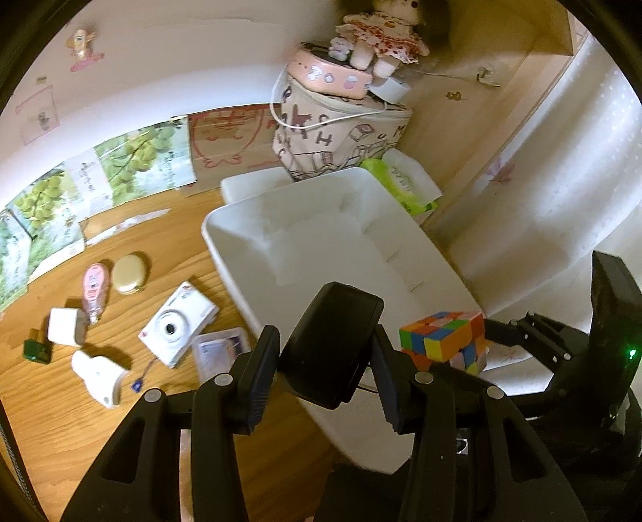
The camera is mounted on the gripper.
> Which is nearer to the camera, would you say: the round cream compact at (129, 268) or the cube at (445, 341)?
The cube.
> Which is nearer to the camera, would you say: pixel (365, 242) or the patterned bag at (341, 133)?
The patterned bag at (341, 133).
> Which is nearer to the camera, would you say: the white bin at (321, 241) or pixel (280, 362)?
Pixel (280, 362).
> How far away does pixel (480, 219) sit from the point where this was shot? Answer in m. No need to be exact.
Maybe 0.37 metres.
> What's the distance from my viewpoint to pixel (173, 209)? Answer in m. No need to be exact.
0.32 metres from the camera.
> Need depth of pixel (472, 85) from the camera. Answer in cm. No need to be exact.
Somewhere near 24 centimetres.
